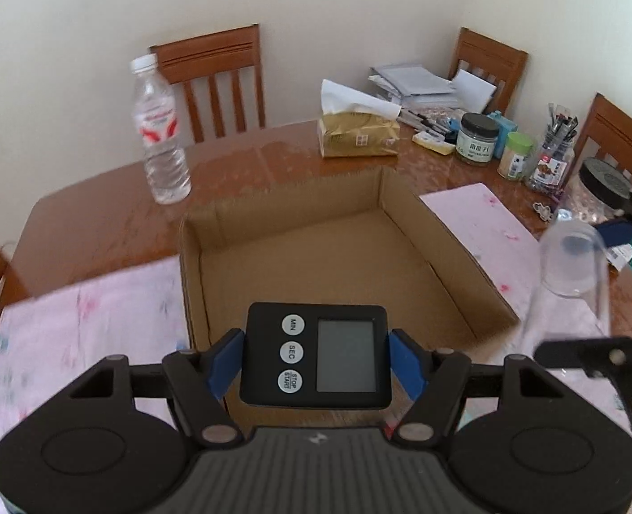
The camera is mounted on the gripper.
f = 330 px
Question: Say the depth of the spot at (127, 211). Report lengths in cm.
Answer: 45.7

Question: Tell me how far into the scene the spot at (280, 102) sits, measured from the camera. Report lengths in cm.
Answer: 121.6

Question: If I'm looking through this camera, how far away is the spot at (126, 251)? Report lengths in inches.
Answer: 15.7

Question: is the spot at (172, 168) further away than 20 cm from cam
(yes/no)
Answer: yes

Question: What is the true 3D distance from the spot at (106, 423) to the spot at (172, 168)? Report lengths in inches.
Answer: 17.3

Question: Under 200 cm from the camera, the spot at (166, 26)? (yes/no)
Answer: yes

